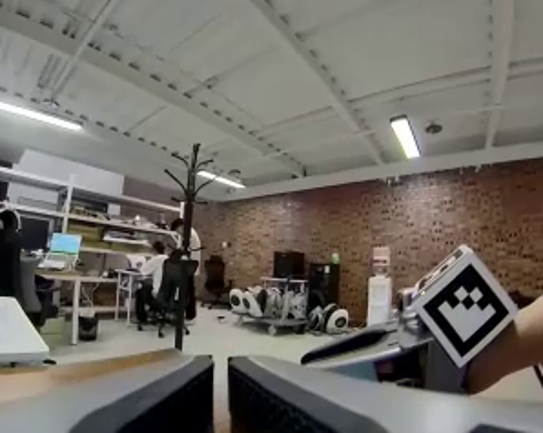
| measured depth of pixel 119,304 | 10 feet |
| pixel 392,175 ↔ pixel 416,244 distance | 4 feet |
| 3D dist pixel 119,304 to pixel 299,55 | 11 feet |
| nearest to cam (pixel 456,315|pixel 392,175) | pixel 456,315 |
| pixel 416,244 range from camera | 13 feet |
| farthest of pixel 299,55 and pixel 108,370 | pixel 299,55 |
